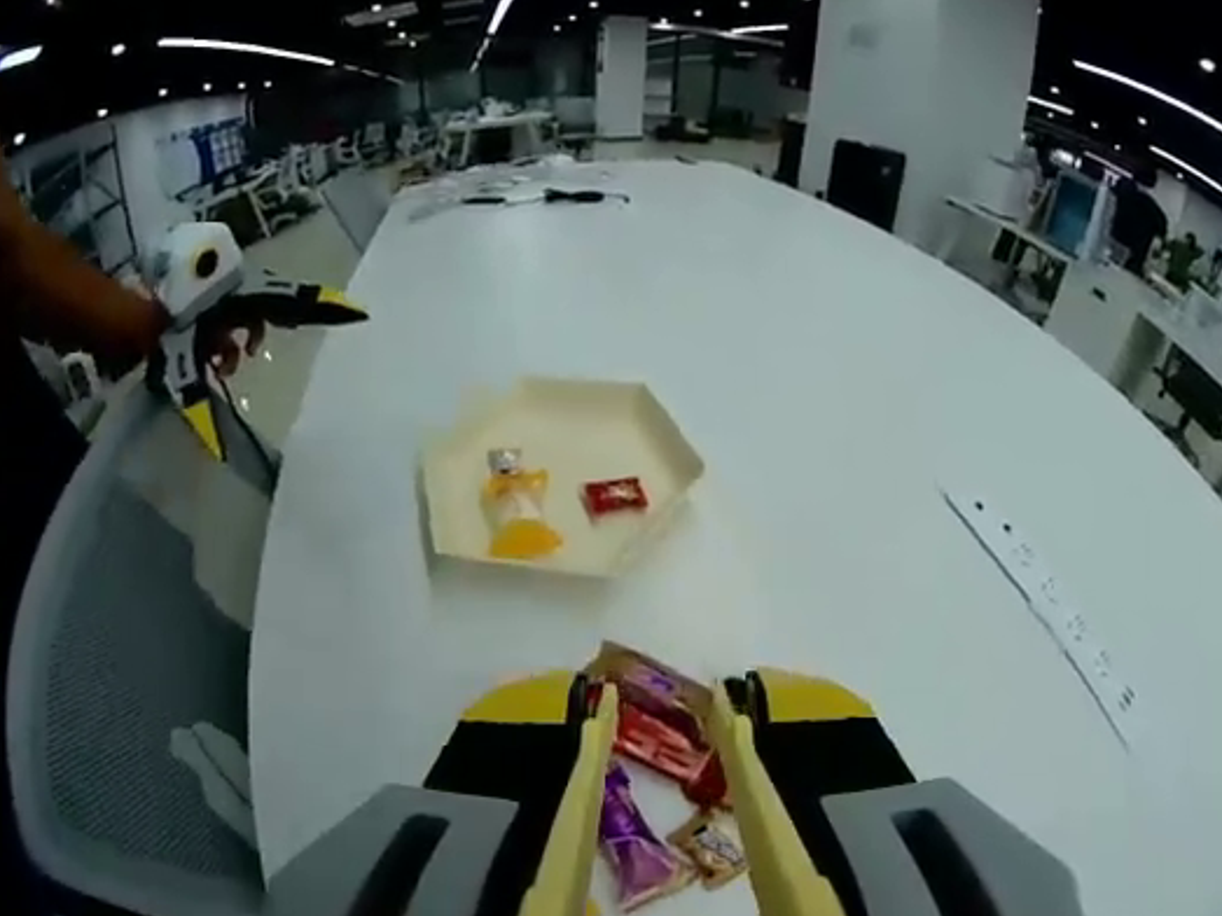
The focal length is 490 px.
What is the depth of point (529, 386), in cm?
42.7
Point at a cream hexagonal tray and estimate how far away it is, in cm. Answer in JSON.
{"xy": [611, 428], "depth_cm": 42.4}
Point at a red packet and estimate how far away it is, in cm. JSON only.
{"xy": [615, 498], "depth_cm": 35.1}
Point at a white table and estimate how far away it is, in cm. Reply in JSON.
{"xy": [868, 354], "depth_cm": 57.1}
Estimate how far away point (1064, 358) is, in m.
0.66
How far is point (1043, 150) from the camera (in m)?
3.06
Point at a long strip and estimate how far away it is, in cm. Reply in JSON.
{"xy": [1043, 587], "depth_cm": 31.9}
